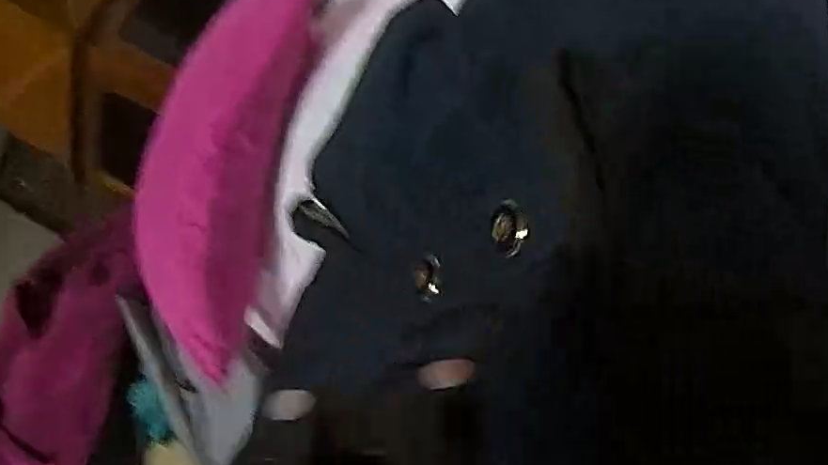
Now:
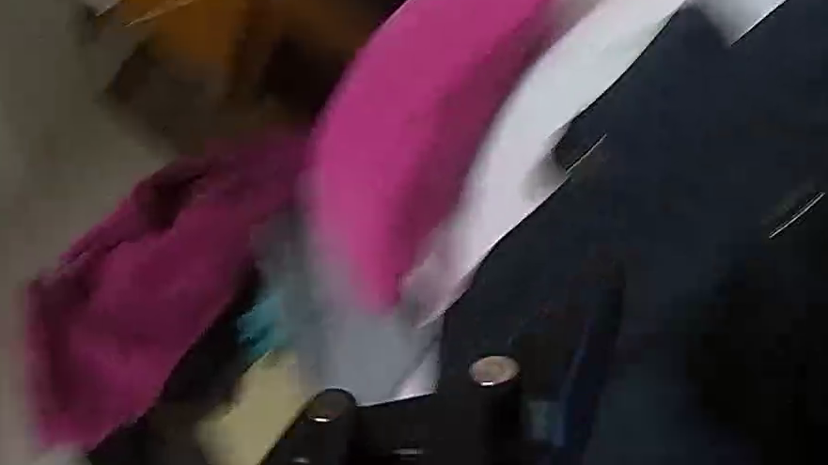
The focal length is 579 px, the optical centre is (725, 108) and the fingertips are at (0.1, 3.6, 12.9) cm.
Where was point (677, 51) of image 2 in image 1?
[406, 49]
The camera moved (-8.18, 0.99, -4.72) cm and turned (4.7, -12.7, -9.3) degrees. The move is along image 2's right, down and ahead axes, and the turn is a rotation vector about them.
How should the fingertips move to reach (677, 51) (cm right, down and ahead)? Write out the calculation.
Match in image 1: (406, 49)
Lens distortion: too large to triangulate
Depth by eye ≈ 35.5 cm
Right of the camera = (x - centre x) · depth / focal length = (677 - 725) · 35.5 / 579 = -2.9 cm
Down from the camera = (y - centre y) · depth / focal length = (51 - 108) · 35.5 / 579 = -3.5 cm
Offset = (right, down, depth) - fingertips = (-2.9, -3.5, 35.5) - (0.1, 3.6, 12.9) = (-3.0, -7.1, 22.6) cm
Between the fingers? no
